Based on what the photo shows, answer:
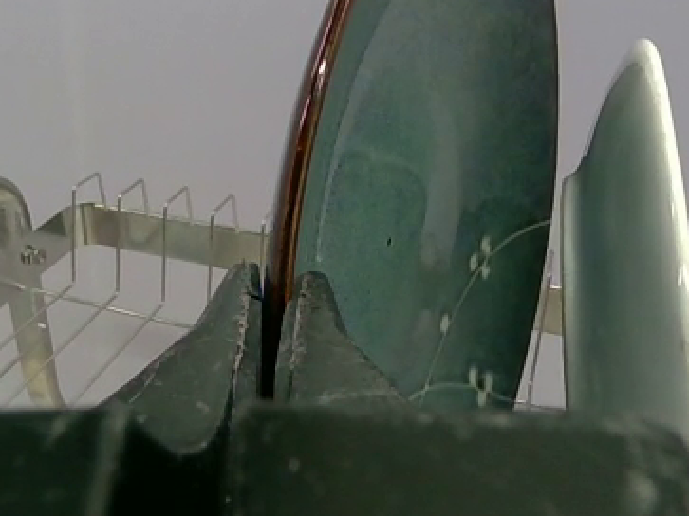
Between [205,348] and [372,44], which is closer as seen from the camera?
[205,348]

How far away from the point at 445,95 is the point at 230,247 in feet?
0.794

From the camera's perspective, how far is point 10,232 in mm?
407

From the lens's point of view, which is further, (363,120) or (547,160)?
(547,160)

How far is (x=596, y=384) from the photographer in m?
0.191

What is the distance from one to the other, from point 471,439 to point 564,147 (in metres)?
0.449

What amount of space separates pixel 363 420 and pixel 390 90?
16.6 centimetres

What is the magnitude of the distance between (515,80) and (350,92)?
9.1 cm

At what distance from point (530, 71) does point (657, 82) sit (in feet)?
0.220

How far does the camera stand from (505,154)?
25.3cm

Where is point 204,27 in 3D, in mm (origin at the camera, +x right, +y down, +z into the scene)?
(-92, -151, 473)

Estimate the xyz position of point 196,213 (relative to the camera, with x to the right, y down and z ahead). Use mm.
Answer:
(-108, -33, 542)

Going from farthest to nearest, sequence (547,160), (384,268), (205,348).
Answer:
(547,160), (384,268), (205,348)

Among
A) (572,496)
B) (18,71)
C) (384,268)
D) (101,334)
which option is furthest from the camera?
(101,334)

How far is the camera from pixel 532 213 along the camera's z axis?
279 mm

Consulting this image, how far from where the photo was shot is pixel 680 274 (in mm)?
161

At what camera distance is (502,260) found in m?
0.265

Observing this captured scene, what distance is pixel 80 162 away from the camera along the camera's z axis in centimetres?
54.0

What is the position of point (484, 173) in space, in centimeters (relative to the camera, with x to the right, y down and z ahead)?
(4.6, -2.8, 24.4)

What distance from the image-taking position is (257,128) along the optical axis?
0.498m

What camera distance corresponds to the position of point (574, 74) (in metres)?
0.438

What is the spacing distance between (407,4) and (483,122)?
59mm

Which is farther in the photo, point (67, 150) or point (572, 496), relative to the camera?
point (67, 150)
